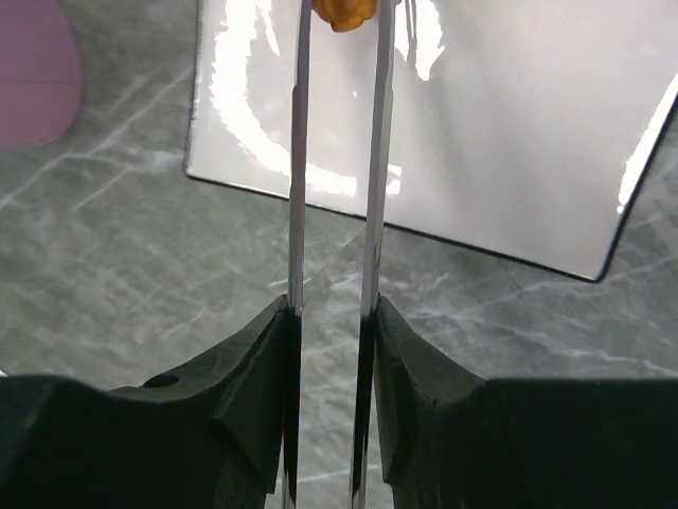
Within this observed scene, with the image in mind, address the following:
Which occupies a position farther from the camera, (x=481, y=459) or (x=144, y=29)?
(x=144, y=29)

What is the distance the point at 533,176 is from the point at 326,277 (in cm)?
12.7

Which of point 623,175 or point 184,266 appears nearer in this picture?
point 623,175

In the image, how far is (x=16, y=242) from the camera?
0.975ft

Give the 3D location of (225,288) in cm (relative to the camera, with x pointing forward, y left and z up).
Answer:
(27.4, 8.0, -2.4)

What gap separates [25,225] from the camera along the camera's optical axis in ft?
0.95

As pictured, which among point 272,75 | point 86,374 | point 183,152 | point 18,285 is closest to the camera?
point 272,75

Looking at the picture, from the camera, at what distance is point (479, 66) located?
0.600 ft

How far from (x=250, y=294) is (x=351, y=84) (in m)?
0.14

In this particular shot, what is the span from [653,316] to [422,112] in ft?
0.54

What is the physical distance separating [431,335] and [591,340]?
8.9 cm

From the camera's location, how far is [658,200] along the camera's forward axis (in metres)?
0.20

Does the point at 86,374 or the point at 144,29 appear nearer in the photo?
the point at 144,29

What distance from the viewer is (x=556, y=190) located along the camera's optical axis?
0.19 m

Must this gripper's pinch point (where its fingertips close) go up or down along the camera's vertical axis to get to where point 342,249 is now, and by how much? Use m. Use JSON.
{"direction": "up", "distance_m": 0.020}

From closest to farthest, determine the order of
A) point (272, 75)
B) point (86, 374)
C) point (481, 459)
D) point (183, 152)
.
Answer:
point (481, 459)
point (272, 75)
point (183, 152)
point (86, 374)

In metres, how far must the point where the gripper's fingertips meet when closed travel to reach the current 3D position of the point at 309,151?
0.09

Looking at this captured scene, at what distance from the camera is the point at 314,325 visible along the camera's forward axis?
0.884ft

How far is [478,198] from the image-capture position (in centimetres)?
20.0

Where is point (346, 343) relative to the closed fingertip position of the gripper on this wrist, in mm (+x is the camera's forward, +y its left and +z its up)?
(120, -5, -40)

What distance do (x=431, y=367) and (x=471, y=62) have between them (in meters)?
0.15

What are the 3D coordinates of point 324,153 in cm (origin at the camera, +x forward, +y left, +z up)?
(20.9, 1.1, 5.0)

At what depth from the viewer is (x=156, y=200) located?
259mm

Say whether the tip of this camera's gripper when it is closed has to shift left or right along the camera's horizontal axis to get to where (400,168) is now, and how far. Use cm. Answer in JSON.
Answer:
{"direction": "right", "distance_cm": 3.2}

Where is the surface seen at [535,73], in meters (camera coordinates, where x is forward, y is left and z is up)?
(0.179, -0.082, 0.077)

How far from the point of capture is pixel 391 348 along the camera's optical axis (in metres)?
0.10

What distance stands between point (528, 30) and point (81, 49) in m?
0.23
